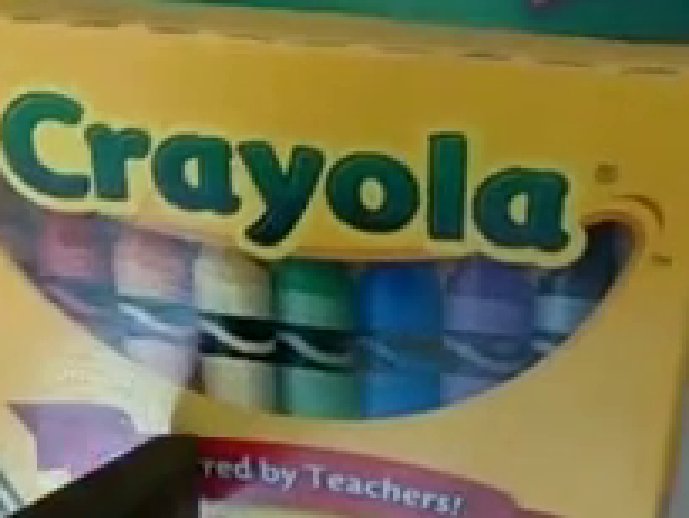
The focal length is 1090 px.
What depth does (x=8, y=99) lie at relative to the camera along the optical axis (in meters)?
0.08

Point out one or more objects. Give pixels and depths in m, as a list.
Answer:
- Crayola crayon box (344, 324): 0.086 m

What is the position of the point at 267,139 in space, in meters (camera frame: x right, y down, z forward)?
(-0.005, -0.008, 0.079)

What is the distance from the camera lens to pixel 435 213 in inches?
3.12

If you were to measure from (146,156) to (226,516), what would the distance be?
34 mm

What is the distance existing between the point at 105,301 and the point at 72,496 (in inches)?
0.62

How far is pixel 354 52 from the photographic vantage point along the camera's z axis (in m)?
0.07

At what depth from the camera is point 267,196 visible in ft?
0.27

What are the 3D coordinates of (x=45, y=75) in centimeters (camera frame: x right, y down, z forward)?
(-2.2, -1.3, 8.1)

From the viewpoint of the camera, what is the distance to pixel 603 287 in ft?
0.26

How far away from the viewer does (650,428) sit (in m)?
0.08

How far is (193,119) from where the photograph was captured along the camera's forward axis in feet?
0.26

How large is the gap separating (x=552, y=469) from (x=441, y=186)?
0.03 m

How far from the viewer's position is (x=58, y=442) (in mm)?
98
